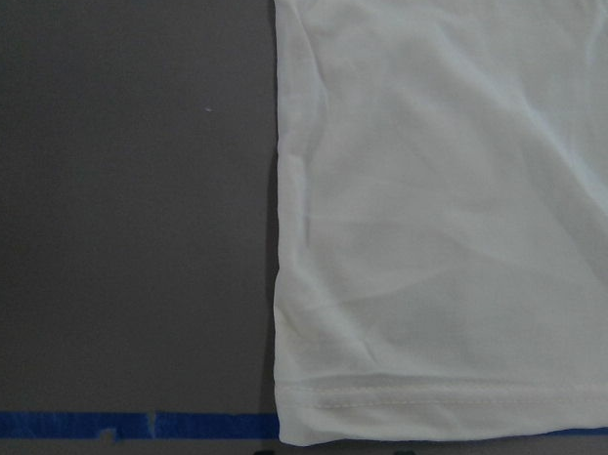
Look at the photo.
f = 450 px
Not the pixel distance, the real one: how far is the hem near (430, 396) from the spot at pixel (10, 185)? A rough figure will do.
about 7 inches

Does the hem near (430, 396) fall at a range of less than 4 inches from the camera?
nope

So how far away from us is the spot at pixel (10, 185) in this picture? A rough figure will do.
about 7 inches

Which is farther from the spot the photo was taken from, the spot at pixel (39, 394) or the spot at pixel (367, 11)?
the spot at pixel (367, 11)

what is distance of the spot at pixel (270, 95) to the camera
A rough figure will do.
about 8 inches

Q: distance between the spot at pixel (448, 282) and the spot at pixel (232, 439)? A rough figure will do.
about 4 inches

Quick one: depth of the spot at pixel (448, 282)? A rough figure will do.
about 8 inches

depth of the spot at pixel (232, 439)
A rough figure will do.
about 7 inches

